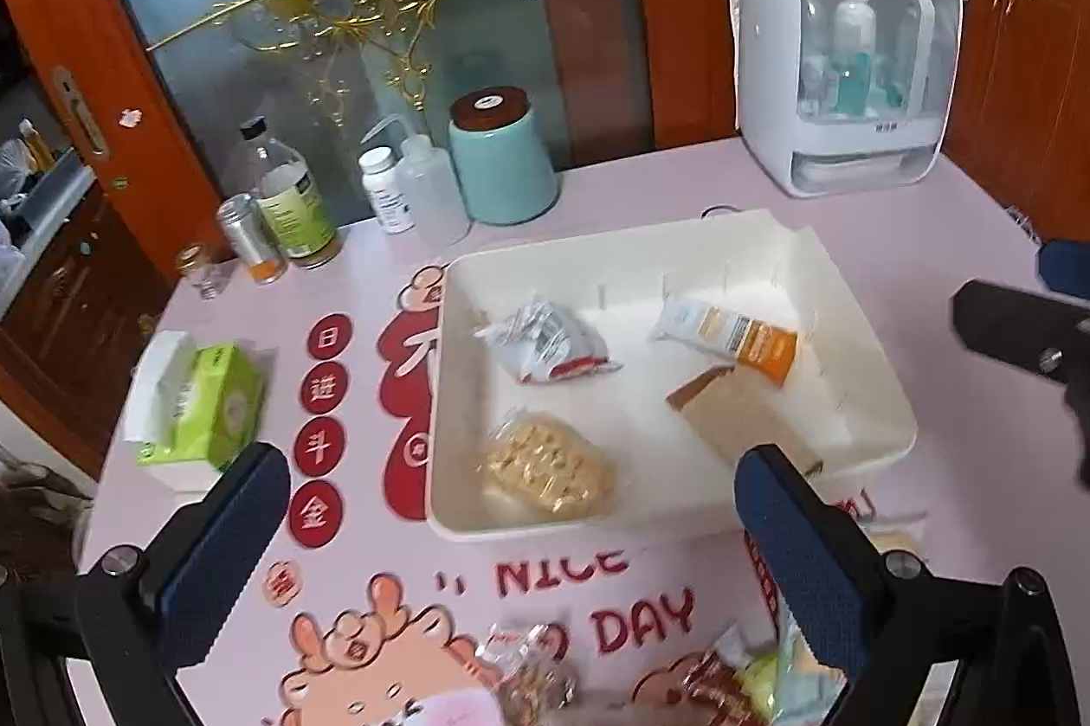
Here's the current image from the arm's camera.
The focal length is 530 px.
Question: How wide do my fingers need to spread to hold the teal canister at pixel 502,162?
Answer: 3.9 in

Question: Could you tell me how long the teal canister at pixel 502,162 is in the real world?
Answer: 6.1 in

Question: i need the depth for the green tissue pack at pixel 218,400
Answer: 16.7 in

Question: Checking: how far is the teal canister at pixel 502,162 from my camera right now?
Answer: 21.9 in

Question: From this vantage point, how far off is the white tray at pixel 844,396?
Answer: 13.8 in

